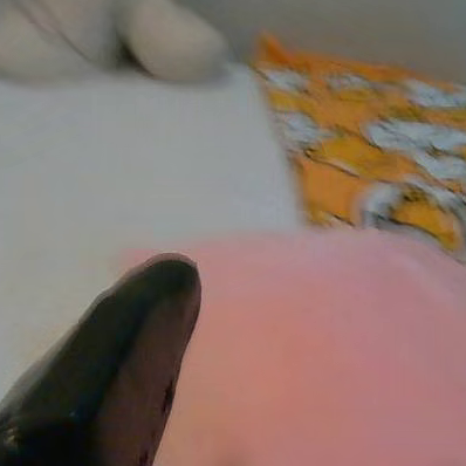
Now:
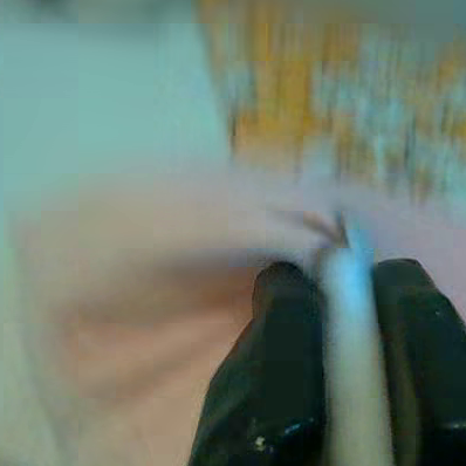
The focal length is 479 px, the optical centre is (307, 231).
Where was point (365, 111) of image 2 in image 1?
[425, 157]
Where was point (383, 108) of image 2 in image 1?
[442, 153]
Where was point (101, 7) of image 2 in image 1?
[173, 75]
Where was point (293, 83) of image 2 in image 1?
[352, 134]
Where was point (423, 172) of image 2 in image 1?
out of view
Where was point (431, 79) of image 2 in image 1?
out of view
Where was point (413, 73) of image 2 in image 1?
out of view
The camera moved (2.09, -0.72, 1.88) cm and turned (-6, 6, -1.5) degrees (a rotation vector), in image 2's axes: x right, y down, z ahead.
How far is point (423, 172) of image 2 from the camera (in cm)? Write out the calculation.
Same point in image 1: out of view, so can't triangulate
Estimated depth ≈ 58.8 cm
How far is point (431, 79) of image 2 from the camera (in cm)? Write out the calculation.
Same point in image 1: out of view, so can't triangulate
Estimated depth ≈ 88.9 cm
